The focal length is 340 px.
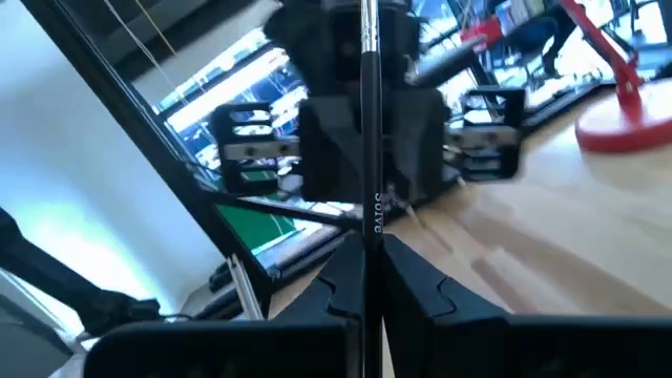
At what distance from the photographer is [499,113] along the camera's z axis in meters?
0.205

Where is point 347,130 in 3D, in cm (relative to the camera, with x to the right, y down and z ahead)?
(0.2, -3.0, 17.6)

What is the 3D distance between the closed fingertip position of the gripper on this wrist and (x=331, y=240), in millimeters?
566

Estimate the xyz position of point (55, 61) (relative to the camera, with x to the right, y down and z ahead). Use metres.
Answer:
(-1.983, -0.876, 2.326)

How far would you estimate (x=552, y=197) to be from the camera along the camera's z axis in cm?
44.3

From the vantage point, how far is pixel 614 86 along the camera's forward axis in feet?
1.949

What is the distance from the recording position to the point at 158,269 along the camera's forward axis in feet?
9.572

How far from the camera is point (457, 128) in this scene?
207mm

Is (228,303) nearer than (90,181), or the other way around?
(228,303)

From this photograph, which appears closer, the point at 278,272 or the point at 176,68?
the point at 278,272

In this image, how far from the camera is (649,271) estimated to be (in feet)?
0.950

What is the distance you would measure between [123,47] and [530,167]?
318.9 centimetres

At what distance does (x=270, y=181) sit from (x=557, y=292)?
29.0 centimetres

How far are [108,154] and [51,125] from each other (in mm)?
387

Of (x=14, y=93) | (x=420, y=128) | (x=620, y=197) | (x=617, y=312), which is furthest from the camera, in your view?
(x=14, y=93)

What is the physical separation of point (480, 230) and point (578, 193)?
12.5 centimetres

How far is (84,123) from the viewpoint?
249.0cm

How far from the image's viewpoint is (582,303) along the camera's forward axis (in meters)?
0.298

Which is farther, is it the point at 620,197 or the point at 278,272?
the point at 278,272

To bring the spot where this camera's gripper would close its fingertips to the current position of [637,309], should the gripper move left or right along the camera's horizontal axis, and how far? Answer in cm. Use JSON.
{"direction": "right", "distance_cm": 22.5}

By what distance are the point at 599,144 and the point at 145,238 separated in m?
3.156

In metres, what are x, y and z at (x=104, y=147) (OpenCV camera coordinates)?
(-1.822, -0.314, 2.585)

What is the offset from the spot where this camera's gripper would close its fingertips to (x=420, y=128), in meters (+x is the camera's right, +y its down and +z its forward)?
(0.029, -0.049, 0.065)

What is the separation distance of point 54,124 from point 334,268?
3155mm

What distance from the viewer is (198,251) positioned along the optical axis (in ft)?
9.947

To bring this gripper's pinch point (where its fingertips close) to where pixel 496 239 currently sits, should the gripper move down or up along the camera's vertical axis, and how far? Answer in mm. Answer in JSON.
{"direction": "down", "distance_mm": 47}

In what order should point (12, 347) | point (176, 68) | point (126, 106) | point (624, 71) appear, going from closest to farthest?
point (624, 71), point (126, 106), point (12, 347), point (176, 68)
